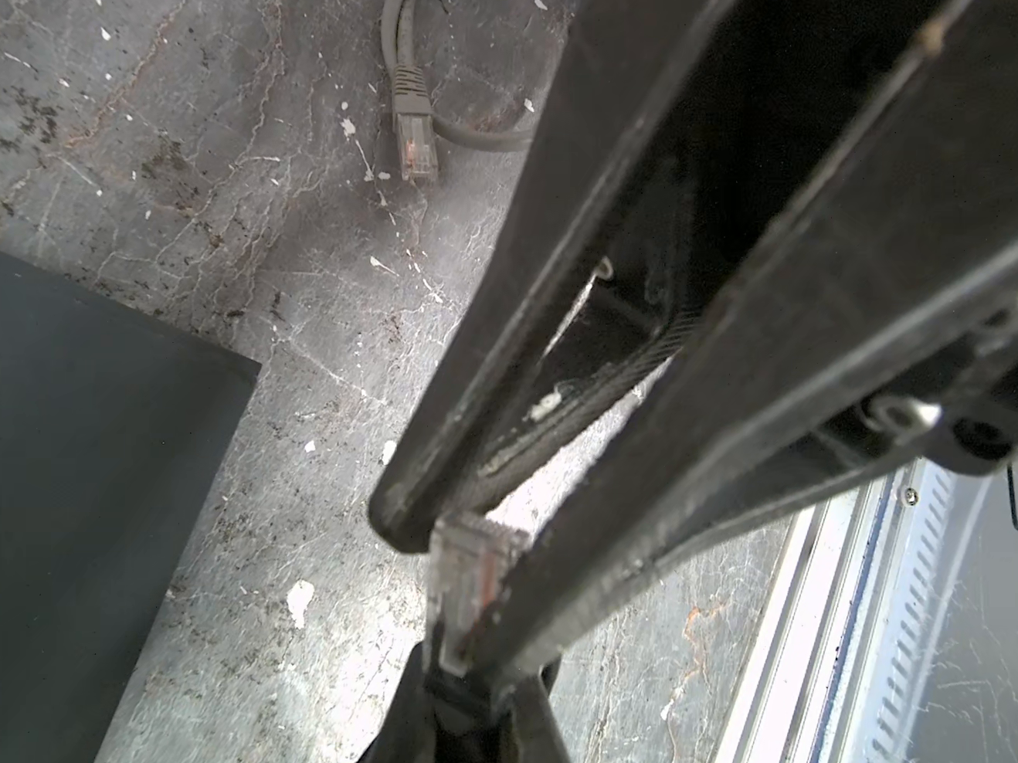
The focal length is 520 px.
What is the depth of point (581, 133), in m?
0.06
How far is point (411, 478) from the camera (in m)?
0.07
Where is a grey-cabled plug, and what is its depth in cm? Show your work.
Pixel: (412, 95)
Edges: (406, 65), (420, 180)
Size in pixels = sqrt((420 - 406)^2 + (180 - 65)^2) = 116 px
True size: about 4.1 cm
Depth = focal length * true size / size in pixels = 520 * 4.1 / 116 = 18.4 cm
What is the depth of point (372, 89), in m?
0.20
